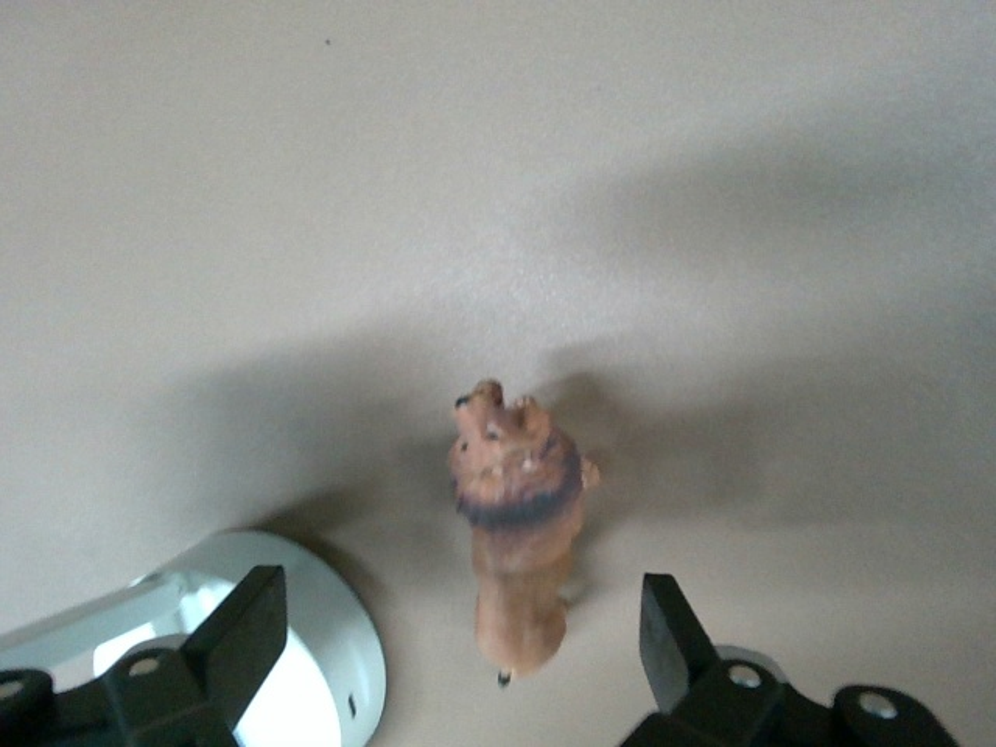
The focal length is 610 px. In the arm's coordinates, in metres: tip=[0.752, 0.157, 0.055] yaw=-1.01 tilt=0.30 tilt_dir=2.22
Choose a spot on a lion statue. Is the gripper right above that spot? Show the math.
Lion statue: pixel (517, 550)
Spot straight below the gripper: (474, 595)
Gap right in the image ≈ 0.016 m
Gap up in the image ≈ 0.020 m
Image right, in the arm's axes = (cos(yaw), sin(yaw)) = (cos(-1.01), sin(-1.01)) = (0.532, -0.847)
Image up, in the arm's axes = (-sin(yaw), cos(yaw)) = (0.847, 0.532)
Move = gap right · image right + gap up · image up = 0.016 · (0.532, -0.847) + 0.020 · (0.847, 0.532) = (0.025, -0.003) m
New position = tip + move = (0.752, 0.157) + (0.025, -0.003) = (0.777, 0.154) m
Length of the move = √(0.025² + (-0.003)²) = 0.025 m
Lined up (within 0.02 m)? 0.025 ≥ 0.02, so no
